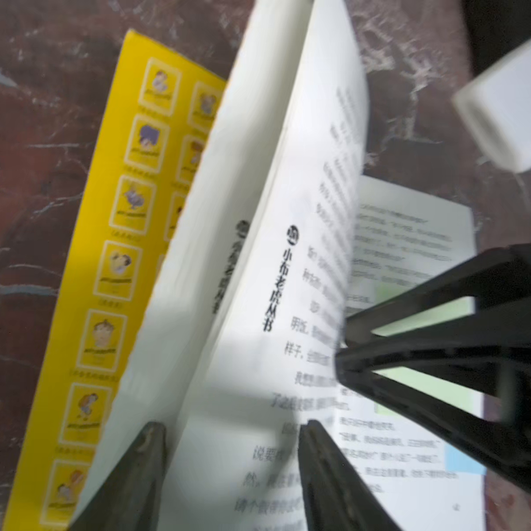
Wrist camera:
Q: How far forward is the yellow cover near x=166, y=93, measured from the fingertips along where the gripper points?
1) 5 inches
2) 3 inches
A: 1
Q: The yellow cover is the target. How far do I shift sideways and vertically to align?
1) 1 inch to the right / 4 inches up
2) 1 inch to the left / 4 inches up
3) 1 inch to the left / 4 inches down
4) 1 inch to the right / 4 inches down
A: 2
